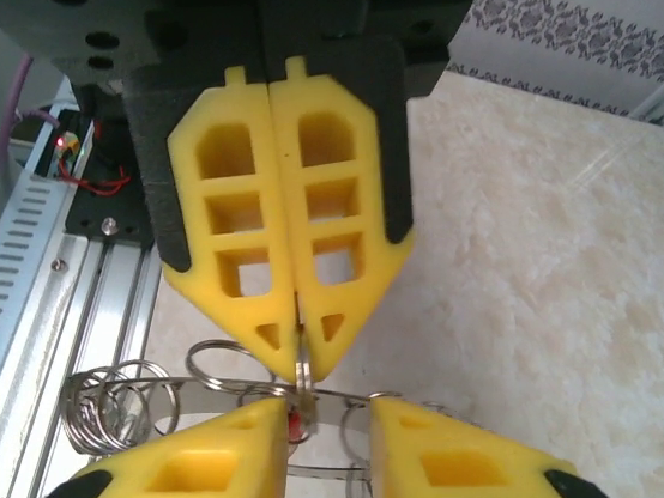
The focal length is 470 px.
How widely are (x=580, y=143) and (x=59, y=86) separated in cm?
65.3

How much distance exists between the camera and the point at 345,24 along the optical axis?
3.44 inches

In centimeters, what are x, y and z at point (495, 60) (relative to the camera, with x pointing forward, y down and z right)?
(72.4, -29.2, 25.3)

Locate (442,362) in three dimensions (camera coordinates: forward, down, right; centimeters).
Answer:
(42.2, 10.1, 9.9)

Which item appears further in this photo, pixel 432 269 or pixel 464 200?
pixel 464 200

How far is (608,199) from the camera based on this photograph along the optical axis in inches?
24.18

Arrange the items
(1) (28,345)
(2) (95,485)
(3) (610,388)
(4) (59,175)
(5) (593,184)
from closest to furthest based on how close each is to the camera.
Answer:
(2) (95,485) → (1) (28,345) → (4) (59,175) → (3) (610,388) → (5) (593,184)

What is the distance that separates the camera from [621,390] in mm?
463

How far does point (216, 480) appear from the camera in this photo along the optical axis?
2.90 inches

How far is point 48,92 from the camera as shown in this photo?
44.3 cm

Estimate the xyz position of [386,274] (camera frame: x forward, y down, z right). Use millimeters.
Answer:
(99, 5, 11)

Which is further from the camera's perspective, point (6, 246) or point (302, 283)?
point (6, 246)

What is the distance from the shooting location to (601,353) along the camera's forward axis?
1.572 feet

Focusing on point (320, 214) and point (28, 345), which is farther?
point (28, 345)

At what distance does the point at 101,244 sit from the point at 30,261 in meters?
0.05

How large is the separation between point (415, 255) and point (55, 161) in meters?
0.34

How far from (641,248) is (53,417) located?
25.28 inches

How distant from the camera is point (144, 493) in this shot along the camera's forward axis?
6.1 centimetres

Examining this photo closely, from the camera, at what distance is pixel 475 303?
18.30 inches

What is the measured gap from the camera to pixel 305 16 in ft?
0.28

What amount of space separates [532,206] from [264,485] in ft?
1.84

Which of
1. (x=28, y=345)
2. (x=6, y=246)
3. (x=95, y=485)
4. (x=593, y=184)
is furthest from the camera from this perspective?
(x=593, y=184)

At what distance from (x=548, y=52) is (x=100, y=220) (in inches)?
26.64
